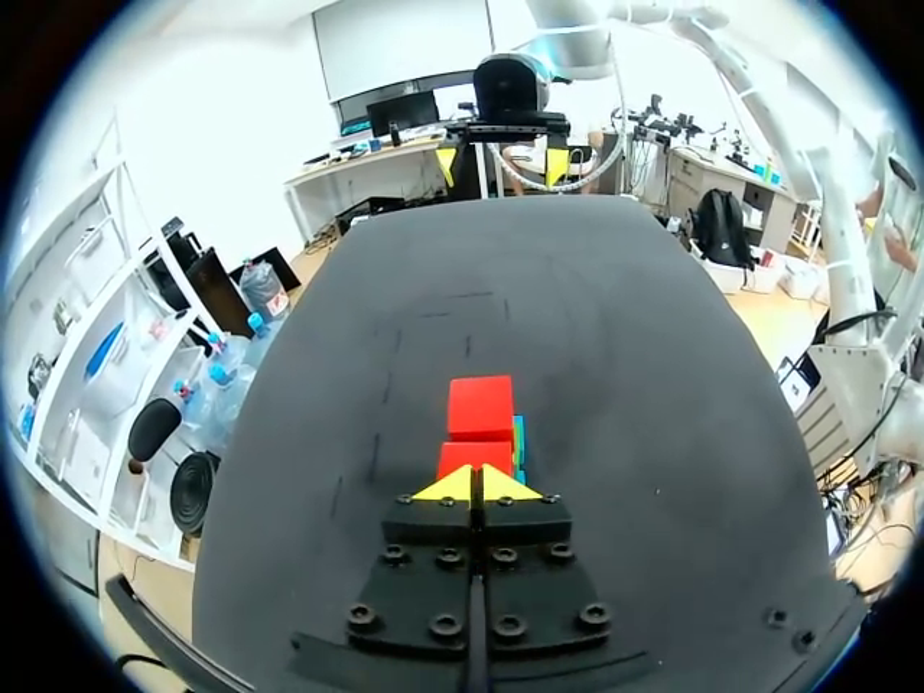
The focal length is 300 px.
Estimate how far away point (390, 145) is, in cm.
201.1
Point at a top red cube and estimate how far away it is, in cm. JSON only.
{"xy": [480, 400], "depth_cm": 14.3}
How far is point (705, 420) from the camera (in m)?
0.231
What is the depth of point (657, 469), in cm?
21.2
